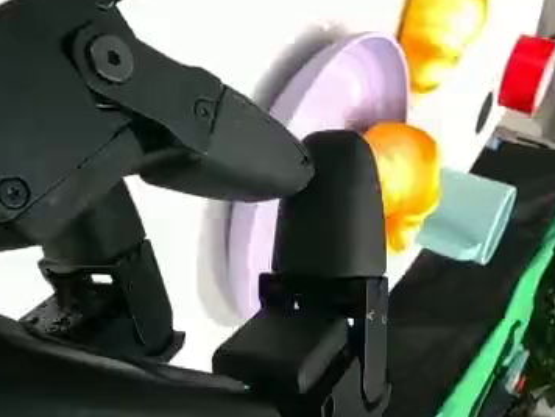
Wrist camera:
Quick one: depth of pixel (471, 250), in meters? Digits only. 0.542
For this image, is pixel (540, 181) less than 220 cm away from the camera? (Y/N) Y
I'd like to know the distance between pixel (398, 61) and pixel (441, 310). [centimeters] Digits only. 69.0
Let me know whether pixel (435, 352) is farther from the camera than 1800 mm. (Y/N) N
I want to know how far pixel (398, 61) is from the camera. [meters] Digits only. 0.393
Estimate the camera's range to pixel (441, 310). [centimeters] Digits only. 100.0
